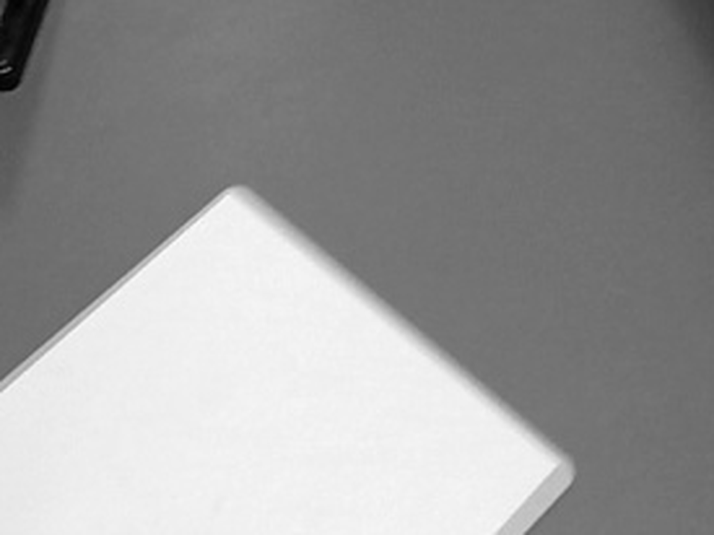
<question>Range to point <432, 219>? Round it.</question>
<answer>I'd estimate 52 cm.</answer>
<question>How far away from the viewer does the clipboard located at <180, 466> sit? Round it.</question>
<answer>Approximately 45 cm.</answer>
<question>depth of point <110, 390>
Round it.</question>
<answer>Looks like 47 cm.</answer>
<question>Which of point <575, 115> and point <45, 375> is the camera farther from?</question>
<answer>That's point <575, 115>.</answer>
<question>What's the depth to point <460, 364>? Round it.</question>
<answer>Estimated at 48 cm.</answer>
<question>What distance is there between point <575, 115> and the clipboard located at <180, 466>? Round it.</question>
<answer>That's roughly 28 cm.</answer>
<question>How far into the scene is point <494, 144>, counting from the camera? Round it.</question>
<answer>About 54 cm.</answer>
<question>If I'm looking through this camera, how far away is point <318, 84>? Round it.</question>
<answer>56 cm or so.</answer>
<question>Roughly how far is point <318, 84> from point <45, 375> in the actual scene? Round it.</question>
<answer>Around 22 cm, point to point.</answer>
